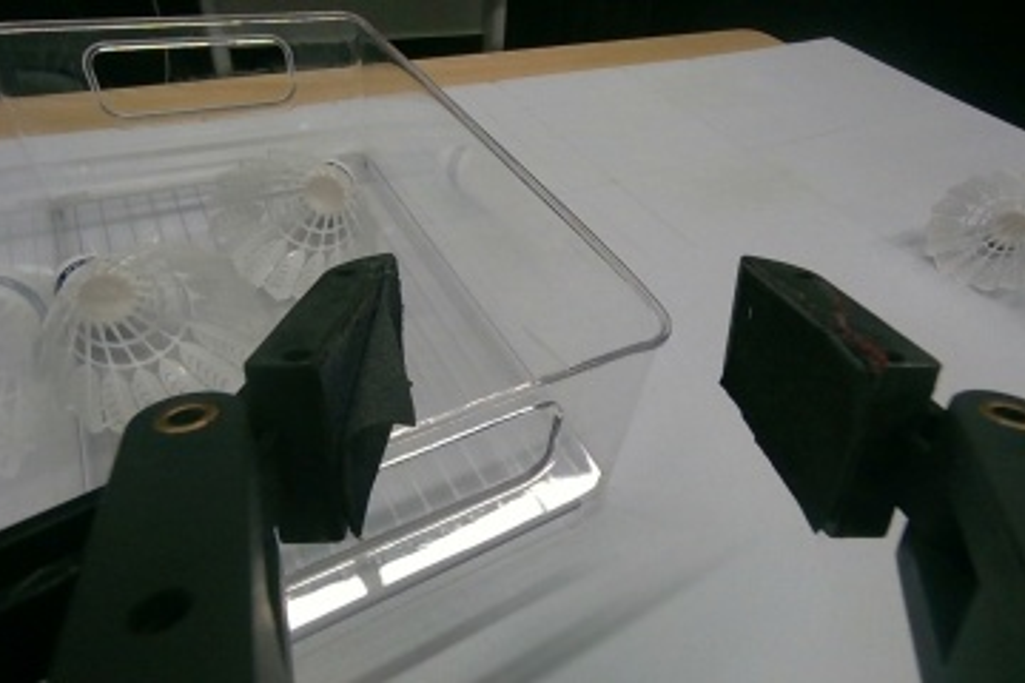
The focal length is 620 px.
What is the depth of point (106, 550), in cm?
5.5
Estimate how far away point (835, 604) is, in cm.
19.5
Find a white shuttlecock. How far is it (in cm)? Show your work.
Position in the image: (997, 226)
Edge pixels: (977, 288), (1020, 174)
Apparent span = sqrt((1020 - 977)^2 + (288 - 174)^2) = 122 px
Real span ≈ 6.4 cm
Distance from the camera = focal length * real span / apparent span = 620 * 6.4 / 122 = 32.5 cm
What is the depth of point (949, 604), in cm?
6.6
